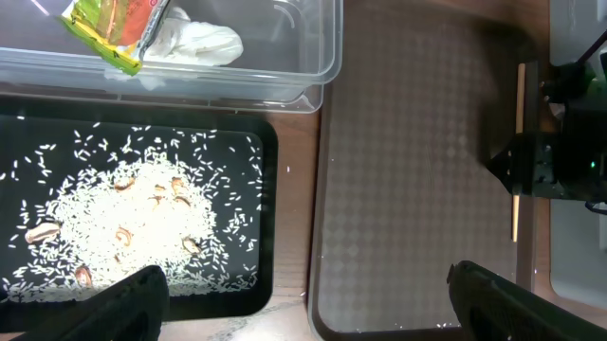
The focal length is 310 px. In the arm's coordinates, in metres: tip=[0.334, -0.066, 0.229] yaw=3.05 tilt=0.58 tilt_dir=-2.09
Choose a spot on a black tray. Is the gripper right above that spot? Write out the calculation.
Black tray: at (53, 116)
Where the gripper would land: (245, 216)
Gap right in the picture ~ -0.178 m
Gap up in the picture ~ 0.093 m
Picture right, in the arm's axes = (cos(yaw), sin(yaw)) = (cos(3.05), sin(3.05)) = (-0.996, 0.091)
Picture up, in the arm's axes = (-sin(yaw), cos(yaw)) = (-0.091, -0.996)
Move = gap right * picture right + gap up * picture up = -0.178 * (-0.996, 0.091) + 0.093 * (-0.091, -0.996) = (0.169, -0.109) m
Goal = tip + move = (0.334, -0.066) + (0.169, -0.109) = (0.503, -0.175) m
Length of the move = sqrt(0.169**2 + (-0.109)**2) = 0.201 m
Lined up (within 0.02 m)? 0.201 >= 0.02, so no
